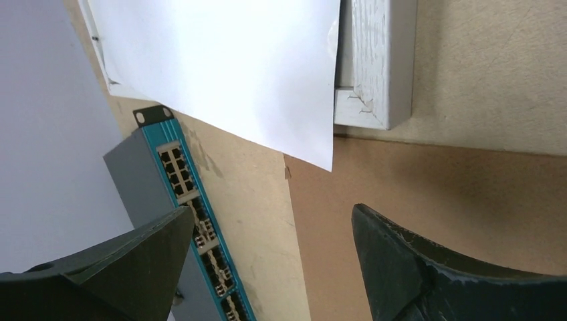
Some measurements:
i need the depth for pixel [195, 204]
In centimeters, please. 35.3 cm
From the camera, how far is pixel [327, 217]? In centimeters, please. 21.5 cm
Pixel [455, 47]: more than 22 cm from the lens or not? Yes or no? no
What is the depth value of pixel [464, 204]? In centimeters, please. 14.0 cm
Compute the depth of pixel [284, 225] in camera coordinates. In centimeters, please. 26.3 cm
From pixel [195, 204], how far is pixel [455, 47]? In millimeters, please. 313 mm
